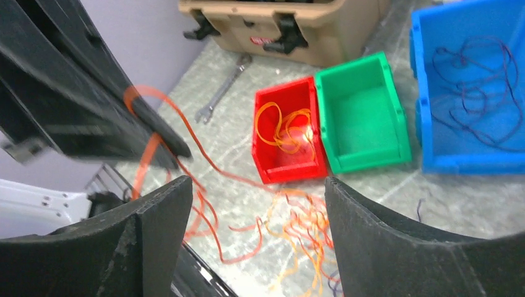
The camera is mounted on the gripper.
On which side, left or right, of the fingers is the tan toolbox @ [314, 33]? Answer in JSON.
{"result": "right"}
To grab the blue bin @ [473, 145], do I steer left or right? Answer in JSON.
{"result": "right"}
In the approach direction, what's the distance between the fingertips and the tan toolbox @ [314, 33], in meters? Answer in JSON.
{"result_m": 0.375}
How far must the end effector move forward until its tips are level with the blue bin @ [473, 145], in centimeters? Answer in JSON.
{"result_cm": 17.7}
